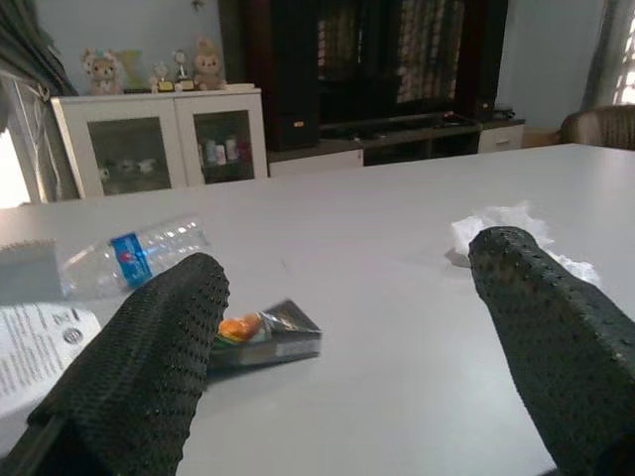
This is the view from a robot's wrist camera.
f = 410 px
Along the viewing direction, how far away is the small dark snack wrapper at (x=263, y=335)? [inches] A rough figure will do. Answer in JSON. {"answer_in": 10}
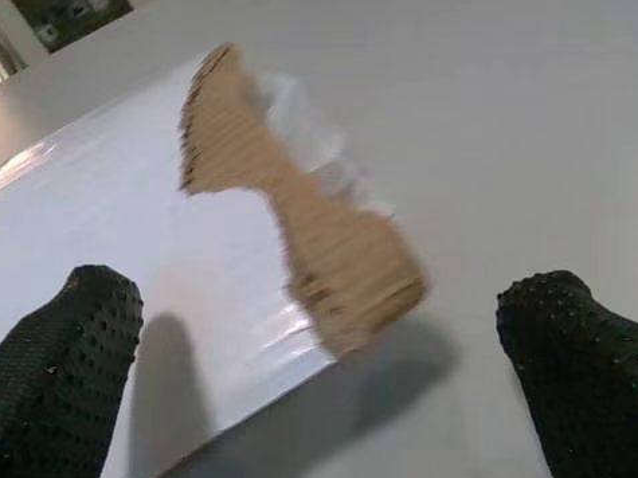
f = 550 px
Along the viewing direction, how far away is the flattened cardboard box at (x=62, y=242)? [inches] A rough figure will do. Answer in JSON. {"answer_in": 5}
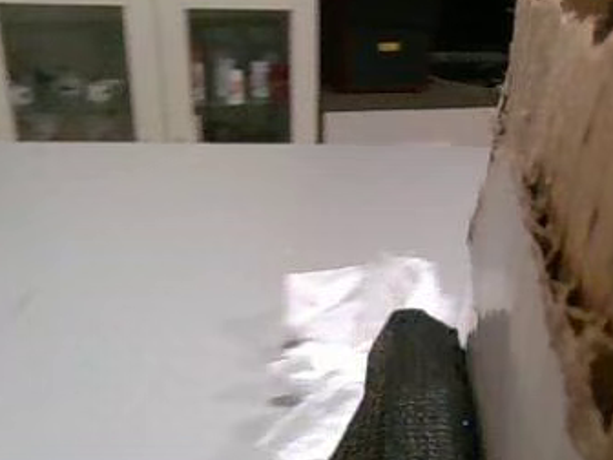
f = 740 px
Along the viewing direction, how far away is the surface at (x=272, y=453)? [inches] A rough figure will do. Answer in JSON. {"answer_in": 13}
